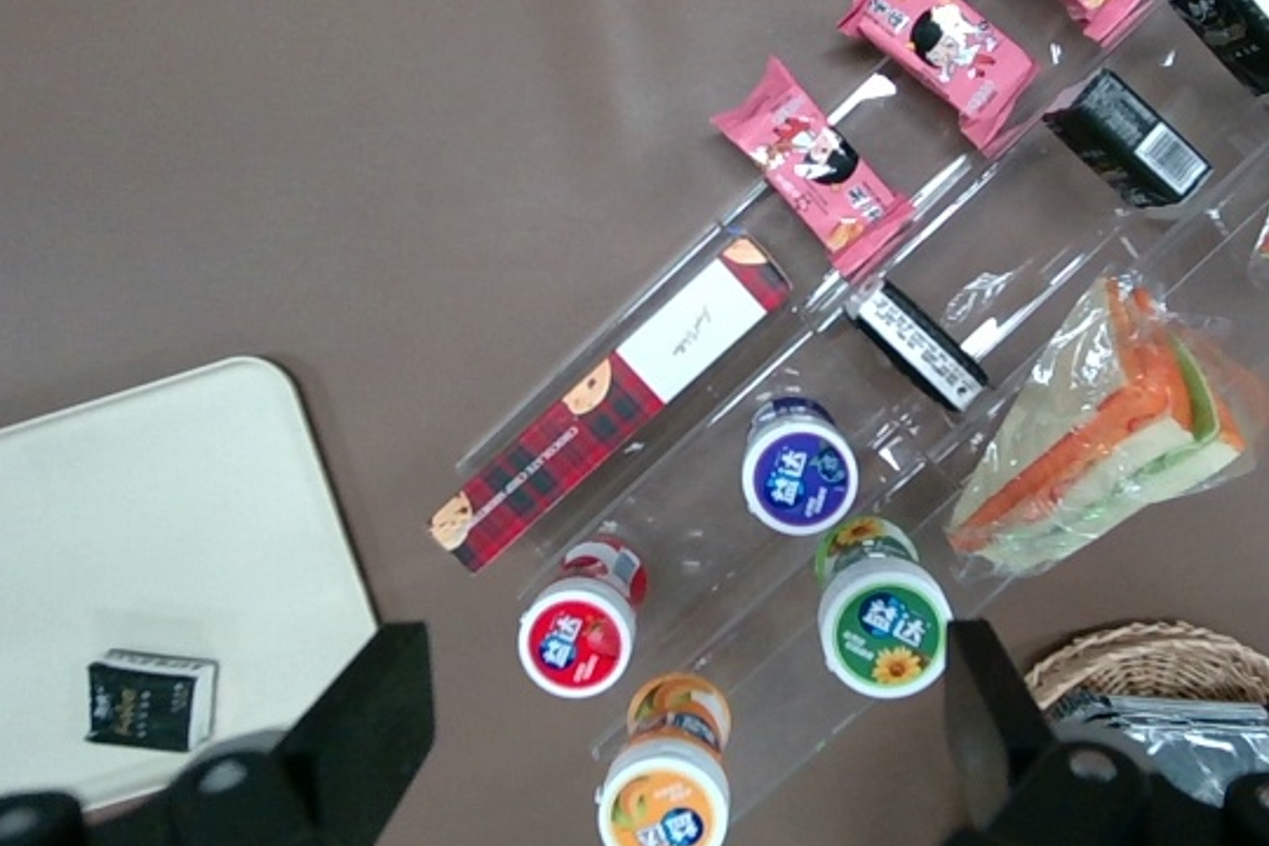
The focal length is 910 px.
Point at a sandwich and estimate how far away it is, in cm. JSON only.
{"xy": [1115, 426], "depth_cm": 35.6}
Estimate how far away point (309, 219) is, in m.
0.594
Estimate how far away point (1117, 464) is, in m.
0.363
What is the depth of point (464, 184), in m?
0.590
